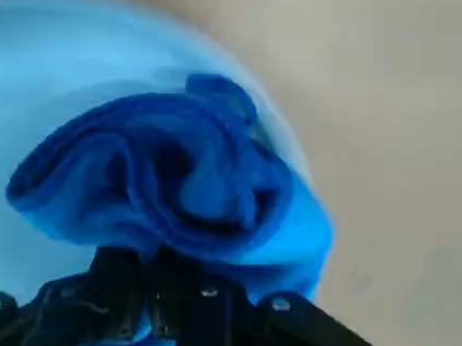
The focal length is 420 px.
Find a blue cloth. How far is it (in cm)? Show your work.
Pixel: (150, 170)
Opposite edges: (160, 245), (214, 76)
Apparent span = sqrt((214 - 160)^2 + (245 - 76)^2) = 177 px
Real span ≈ 6.3 cm
Distance = focal length * real span / apparent span = 420 * 6.3 / 177 = 14.9 cm
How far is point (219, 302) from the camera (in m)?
0.097
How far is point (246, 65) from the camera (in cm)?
16.9
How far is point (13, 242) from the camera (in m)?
0.174
